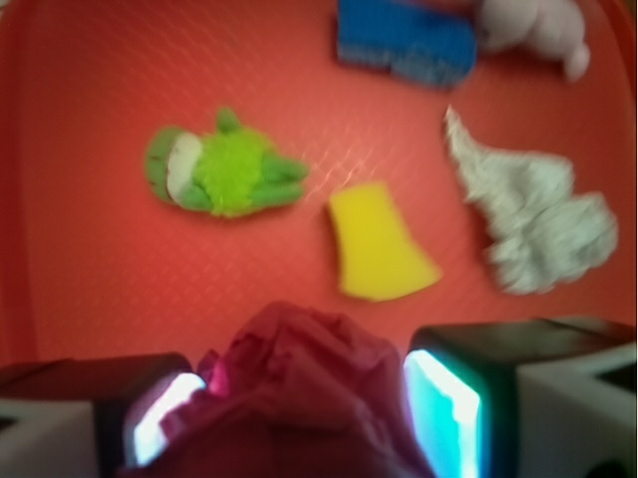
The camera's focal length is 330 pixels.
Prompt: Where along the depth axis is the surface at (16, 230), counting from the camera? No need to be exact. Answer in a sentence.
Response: The surface at (16, 230) lies at roughly 0.17 meters from the camera.

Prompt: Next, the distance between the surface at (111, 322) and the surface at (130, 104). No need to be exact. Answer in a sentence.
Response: A straight line from the surface at (111, 322) to the surface at (130, 104) would be 0.12 meters long.

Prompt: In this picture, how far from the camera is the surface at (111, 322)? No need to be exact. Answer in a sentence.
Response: The distance from the camera to the surface at (111, 322) is 0.18 meters.

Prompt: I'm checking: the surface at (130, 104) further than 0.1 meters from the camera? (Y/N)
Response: Y

